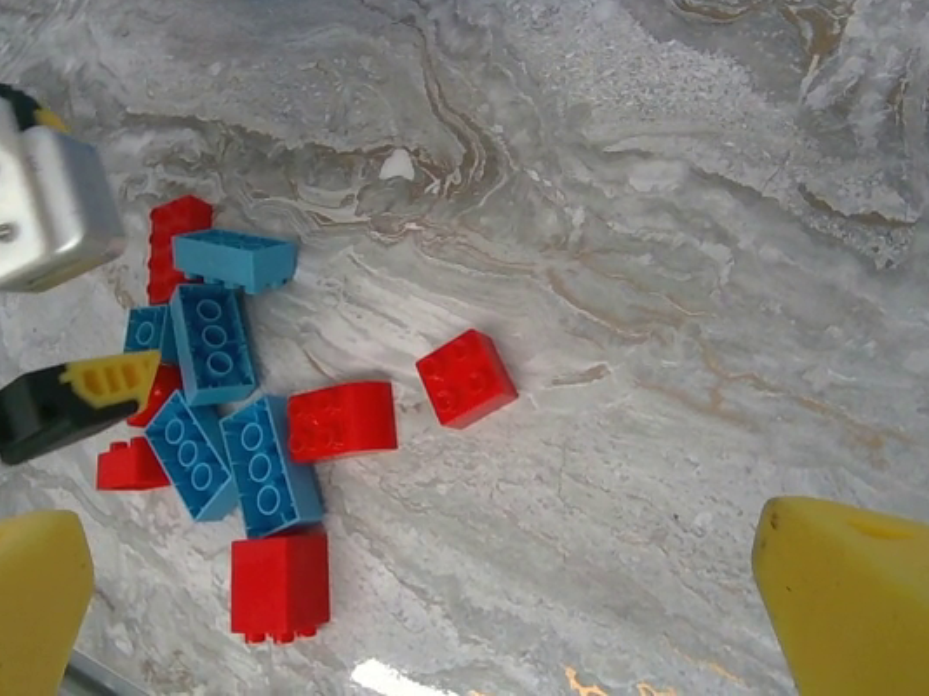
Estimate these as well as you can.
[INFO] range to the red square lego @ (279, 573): 11 in
